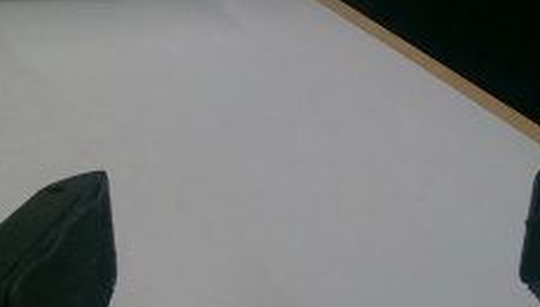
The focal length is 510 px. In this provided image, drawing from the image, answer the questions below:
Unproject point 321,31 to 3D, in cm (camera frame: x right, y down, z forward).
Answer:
(4.8, -11.3, 47.6)

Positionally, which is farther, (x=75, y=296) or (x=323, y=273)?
(x=323, y=273)

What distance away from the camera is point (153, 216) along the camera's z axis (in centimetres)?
23.0

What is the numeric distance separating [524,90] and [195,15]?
1.66m

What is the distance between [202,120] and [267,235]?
92 mm

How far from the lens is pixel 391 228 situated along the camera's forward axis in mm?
276

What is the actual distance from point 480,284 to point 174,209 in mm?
161

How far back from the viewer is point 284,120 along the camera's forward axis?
0.33 metres

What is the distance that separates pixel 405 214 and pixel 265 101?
0.387 feet

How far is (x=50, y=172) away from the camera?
23.1 cm

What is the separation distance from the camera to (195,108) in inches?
12.13

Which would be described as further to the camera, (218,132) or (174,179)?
(218,132)

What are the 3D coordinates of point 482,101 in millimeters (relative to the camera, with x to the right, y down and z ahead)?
(215, -52, 513)

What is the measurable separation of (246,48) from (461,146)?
17.9 cm

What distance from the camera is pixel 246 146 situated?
29.4 cm

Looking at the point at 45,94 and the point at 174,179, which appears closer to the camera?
the point at 174,179

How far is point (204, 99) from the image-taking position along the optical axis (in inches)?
12.56

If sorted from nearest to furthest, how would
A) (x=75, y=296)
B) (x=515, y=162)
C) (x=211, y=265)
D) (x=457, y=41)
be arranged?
(x=75, y=296), (x=211, y=265), (x=515, y=162), (x=457, y=41)

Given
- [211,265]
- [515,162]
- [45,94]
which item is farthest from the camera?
[515,162]

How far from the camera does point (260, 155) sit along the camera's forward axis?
292 millimetres

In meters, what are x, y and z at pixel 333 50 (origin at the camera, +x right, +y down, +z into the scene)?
(0.055, -0.090, 0.448)

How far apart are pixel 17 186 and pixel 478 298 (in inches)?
8.81

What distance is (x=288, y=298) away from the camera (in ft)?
0.71
